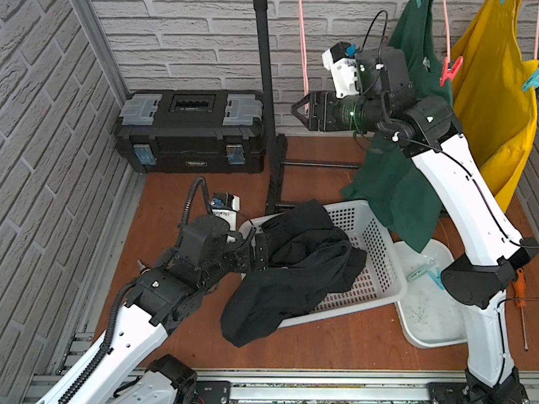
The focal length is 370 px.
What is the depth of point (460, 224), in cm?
52.3
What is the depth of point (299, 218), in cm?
92.0
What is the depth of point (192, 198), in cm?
55.4
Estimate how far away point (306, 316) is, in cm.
77.1
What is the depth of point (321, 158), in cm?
118.4
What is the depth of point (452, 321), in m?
0.862
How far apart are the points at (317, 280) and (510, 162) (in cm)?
42.8
